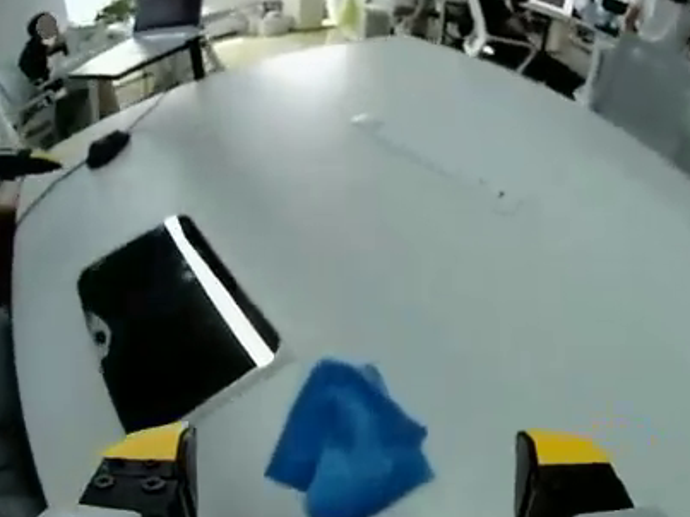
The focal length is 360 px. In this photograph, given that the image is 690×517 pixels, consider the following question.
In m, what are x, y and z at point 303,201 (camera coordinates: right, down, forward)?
(-0.048, -0.068, 0.420)

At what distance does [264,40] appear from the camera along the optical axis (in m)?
4.052

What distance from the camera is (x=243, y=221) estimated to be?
39.6 centimetres

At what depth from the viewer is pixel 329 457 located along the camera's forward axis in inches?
8.42

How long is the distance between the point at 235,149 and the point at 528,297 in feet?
1.436

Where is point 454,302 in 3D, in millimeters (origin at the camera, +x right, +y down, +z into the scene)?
(102, 40, 324)

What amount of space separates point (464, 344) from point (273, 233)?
225 millimetres

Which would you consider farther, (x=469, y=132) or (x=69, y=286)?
(x=469, y=132)

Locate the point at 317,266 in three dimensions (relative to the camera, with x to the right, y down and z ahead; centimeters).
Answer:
(-2.7, 0.7, 35.2)

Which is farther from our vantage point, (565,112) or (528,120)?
(565,112)

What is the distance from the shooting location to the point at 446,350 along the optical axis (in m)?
0.290

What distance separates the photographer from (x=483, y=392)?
0.262 m

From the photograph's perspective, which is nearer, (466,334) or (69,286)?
(466,334)

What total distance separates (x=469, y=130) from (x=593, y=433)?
0.492 metres

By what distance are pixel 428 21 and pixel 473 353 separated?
466.0 cm

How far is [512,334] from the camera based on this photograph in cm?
29.8

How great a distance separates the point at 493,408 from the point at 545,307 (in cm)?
12.6

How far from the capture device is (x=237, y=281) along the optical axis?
0.338 m

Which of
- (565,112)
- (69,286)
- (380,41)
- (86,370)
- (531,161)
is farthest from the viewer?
(380,41)

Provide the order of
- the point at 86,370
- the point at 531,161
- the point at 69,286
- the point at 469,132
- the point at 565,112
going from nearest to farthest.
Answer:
1. the point at 86,370
2. the point at 69,286
3. the point at 531,161
4. the point at 469,132
5. the point at 565,112

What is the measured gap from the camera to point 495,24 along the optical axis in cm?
165.7

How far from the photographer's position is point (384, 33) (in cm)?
336.1

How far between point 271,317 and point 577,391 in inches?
11.19
